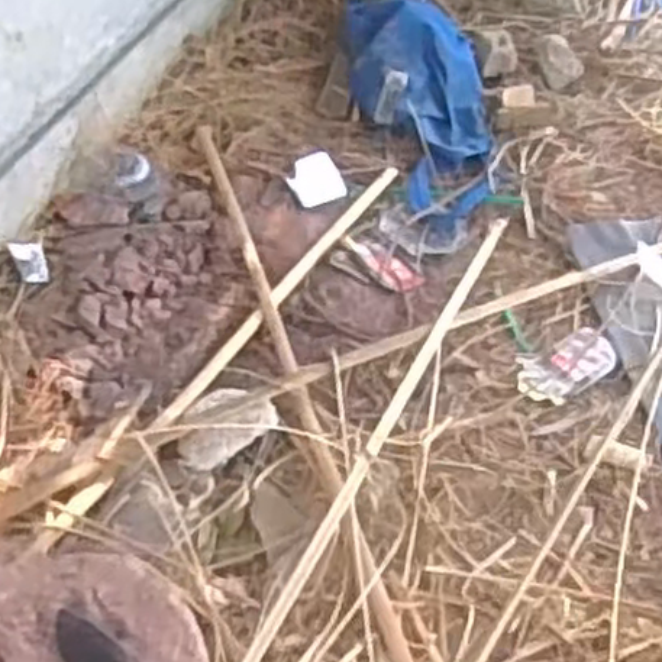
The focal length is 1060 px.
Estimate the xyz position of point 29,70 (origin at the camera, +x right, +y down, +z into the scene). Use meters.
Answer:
(-0.312, -0.272, 1.121)

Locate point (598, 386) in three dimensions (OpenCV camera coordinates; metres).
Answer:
(0.271, 0.056, 1.061)

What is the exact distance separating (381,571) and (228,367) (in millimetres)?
282

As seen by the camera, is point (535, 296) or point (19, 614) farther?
point (535, 296)

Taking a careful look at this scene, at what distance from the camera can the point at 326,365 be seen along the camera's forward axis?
1056 millimetres

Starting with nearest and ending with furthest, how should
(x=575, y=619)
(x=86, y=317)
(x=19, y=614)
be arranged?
(x=19, y=614)
(x=575, y=619)
(x=86, y=317)

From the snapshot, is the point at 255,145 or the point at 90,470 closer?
the point at 90,470

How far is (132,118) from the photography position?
130.3cm

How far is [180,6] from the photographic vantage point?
137.8 centimetres

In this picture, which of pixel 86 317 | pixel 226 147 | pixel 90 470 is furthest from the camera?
pixel 226 147

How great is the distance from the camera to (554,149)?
1301 millimetres

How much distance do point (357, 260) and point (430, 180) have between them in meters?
0.159

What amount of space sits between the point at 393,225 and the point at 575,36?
450 millimetres

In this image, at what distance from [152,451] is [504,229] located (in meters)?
0.487

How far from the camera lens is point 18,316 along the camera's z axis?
111.8 centimetres

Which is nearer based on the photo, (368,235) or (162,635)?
(162,635)

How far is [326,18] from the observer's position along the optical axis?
1.494 meters

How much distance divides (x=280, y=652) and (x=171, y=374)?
0.329m

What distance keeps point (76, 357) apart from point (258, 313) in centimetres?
18.8

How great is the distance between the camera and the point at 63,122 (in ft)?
3.965

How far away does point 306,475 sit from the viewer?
1.008 m

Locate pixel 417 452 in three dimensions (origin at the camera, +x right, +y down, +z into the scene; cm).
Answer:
(8.2, 11.4, 99.9)

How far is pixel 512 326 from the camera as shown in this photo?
3.655ft
